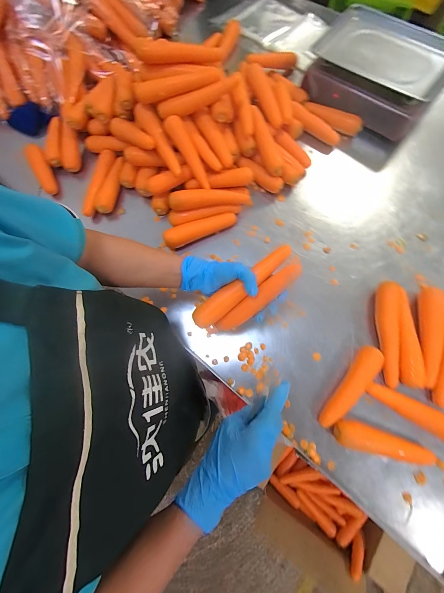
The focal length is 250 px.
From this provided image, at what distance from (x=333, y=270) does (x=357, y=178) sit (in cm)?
27.8

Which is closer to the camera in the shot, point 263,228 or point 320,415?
point 320,415

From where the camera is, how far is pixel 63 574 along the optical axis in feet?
0.698

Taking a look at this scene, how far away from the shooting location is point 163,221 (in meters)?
0.623

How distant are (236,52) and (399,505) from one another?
4.036 ft

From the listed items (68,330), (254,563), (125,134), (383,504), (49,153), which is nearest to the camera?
(68,330)

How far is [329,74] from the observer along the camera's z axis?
586 mm

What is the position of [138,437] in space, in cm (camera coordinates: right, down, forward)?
(-9.0, 15.0, 30.3)

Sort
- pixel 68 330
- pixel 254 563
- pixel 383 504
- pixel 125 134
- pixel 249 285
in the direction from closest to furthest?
pixel 68 330, pixel 249 285, pixel 383 504, pixel 125 134, pixel 254 563

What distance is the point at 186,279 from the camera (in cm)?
42.4

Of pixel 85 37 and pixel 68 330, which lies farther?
pixel 85 37

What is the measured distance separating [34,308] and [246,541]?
1381mm

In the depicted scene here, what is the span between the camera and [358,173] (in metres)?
0.620

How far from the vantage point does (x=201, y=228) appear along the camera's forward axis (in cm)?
57.7

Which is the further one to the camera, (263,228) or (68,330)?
(263,228)

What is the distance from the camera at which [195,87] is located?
500 millimetres

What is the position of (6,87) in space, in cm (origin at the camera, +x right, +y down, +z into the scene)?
(-59.8, -59.0, 65.9)

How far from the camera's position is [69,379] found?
8.98 inches

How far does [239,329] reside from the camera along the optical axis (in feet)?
1.804

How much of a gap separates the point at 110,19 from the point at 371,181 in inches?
36.27

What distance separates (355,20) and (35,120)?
0.957 m

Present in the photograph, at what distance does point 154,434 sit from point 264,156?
568 mm

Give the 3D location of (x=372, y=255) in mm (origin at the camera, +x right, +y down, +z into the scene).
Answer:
(356, -105, 566)
